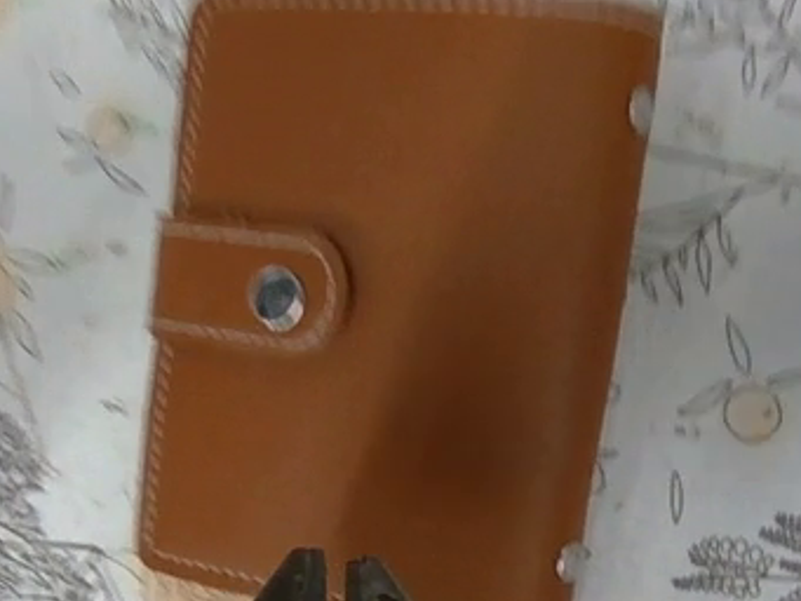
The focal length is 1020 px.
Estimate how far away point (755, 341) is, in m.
0.167
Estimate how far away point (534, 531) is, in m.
0.163
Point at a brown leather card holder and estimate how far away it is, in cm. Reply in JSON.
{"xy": [393, 242], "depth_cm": 16.5}
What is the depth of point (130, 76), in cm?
19.9
